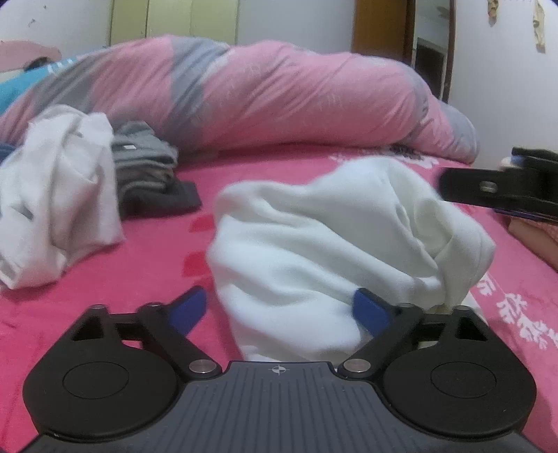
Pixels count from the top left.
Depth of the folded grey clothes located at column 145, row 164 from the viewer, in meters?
Estimated at 0.309 m.
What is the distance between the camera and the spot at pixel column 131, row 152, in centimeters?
Around 30.8 cm.
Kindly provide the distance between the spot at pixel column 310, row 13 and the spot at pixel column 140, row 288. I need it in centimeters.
~254.5 cm
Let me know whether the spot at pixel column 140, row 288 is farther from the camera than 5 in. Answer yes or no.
yes
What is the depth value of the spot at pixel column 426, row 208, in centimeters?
Around 13.8 cm.
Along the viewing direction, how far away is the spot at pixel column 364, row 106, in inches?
Maybe 21.3 in.
